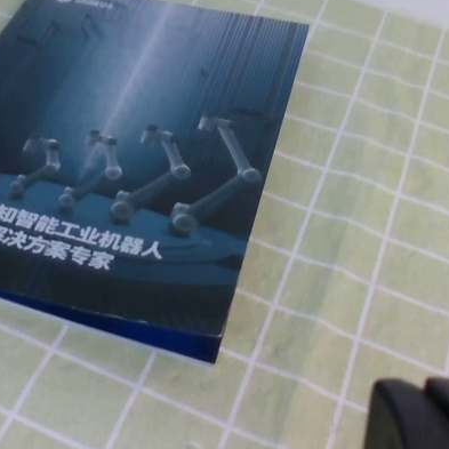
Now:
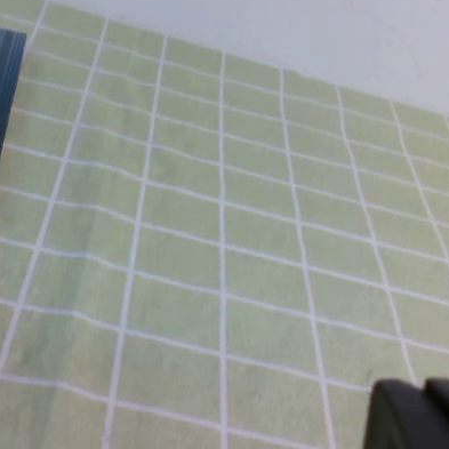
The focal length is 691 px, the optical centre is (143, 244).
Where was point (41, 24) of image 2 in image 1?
[321, 20]
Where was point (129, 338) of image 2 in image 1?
[363, 347]
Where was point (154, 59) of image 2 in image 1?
[428, 58]
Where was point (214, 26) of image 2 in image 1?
out of view
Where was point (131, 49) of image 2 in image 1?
[406, 46]
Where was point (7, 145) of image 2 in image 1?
[277, 152]
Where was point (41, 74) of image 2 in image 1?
[315, 76]
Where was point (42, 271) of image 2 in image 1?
[296, 276]
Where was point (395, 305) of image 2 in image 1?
out of view
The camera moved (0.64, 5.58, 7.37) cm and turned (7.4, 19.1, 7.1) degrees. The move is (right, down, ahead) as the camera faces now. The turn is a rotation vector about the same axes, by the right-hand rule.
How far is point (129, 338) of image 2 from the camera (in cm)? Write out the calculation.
In image 1: (363, 347)
Lens distortion: small
Corrected for the turn = (363, 347) rotated by (-7.4, -19.1, -7.1) degrees = (144, 420)
Disparity in y = 420 - 338 = 82 px
Pixels from centre = 420 - 244 = 176 px
Depth = (focal length * move down - pixels from centre * move ahead) / disparity = (691 * 5.58 - 176 * 7.37) / 82 = (3855.78 - 1297.12) / 82 = 2558.66 / 82 = 31.2 cm
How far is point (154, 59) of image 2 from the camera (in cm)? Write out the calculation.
In image 1: (428, 58)
Lens distortion: small
Corrected for the turn = (428, 58) rotated by (-7.4, -19.1, -7.1) degrees = (162, 144)
Disparity in y = 144 - 59 = 85 px
Pixels from centre = 144 - 244 = -100 px
Depth = (focal length * move down - pixels from centre * move ahead) / disparity = (691 * 5.58 - (-100) * 7.37) / 85 = (3855.78 - (-737)) / 85 = 4592.78 / 85 = 54.0 cm
